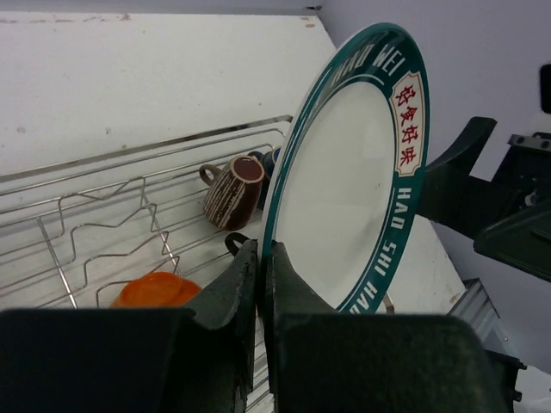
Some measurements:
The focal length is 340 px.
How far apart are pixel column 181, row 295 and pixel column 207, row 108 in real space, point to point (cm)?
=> 31.6 centimetres
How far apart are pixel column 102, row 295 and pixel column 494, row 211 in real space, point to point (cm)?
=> 39.4 centimetres
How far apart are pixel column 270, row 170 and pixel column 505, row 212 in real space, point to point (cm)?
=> 25.7 centimetres
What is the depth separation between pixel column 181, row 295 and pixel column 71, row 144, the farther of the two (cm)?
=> 8.8 centimetres
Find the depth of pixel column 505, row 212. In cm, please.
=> 26.6 centimetres
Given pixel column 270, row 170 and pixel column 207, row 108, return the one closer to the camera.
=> pixel column 270, row 170
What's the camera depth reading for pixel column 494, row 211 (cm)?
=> 27.4 centimetres
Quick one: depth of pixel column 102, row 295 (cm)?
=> 36.6 centimetres
